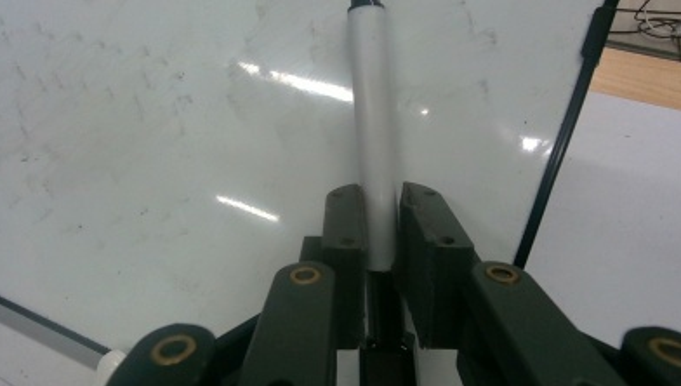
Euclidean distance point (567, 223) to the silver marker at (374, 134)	17 cm
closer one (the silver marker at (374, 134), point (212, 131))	the silver marker at (374, 134)
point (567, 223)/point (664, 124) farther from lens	point (664, 124)
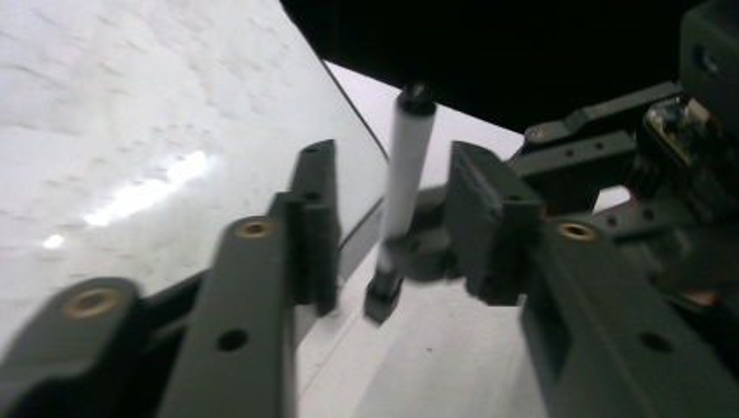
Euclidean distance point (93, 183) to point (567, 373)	18 cm
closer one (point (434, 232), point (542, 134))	point (434, 232)
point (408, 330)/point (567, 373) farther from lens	point (408, 330)
